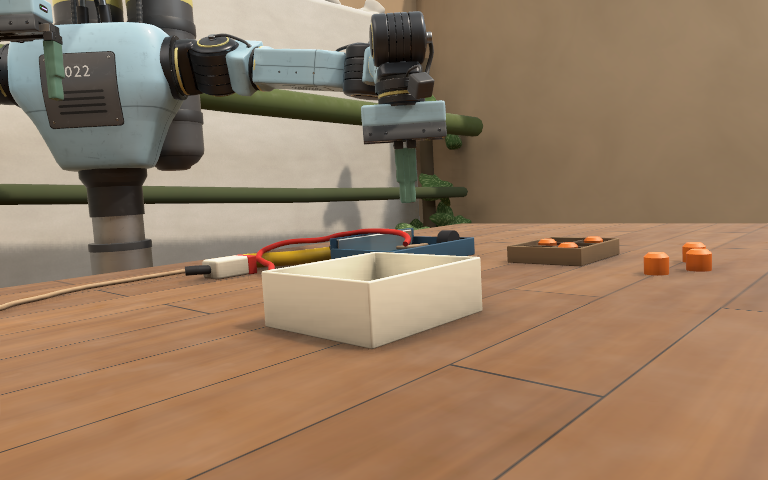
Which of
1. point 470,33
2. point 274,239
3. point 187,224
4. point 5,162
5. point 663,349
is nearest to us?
point 663,349

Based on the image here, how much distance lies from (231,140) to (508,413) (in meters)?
2.208

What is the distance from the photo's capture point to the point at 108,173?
111.0 centimetres

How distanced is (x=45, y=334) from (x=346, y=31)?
253.3 centimetres

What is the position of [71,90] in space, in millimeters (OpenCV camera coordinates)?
(-582, -279, 1049)

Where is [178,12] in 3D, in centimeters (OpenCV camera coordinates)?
(-45.2, -50.0, 123.8)

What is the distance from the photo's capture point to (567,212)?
2816 mm

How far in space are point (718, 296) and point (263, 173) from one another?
83.84 inches

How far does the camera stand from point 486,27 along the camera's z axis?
3.021m

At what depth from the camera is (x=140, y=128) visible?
3.573ft

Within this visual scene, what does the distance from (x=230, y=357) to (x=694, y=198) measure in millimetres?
2514

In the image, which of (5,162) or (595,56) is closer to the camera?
(5,162)

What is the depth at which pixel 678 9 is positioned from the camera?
2.385 metres

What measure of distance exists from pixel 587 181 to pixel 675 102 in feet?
1.672

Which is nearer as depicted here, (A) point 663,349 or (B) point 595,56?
(A) point 663,349

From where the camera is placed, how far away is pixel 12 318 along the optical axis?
1.787 ft

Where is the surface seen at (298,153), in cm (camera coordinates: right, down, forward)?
(-38.7, -39.2, 254.9)

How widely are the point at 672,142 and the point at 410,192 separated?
211.4 centimetres

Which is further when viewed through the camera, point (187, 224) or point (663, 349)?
point (187, 224)

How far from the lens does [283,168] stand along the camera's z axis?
8.169 ft

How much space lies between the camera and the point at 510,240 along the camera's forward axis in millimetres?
1016

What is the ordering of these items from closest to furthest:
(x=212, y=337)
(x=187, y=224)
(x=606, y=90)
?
1. (x=212, y=337)
2. (x=187, y=224)
3. (x=606, y=90)

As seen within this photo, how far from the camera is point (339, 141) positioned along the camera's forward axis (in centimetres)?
272.9
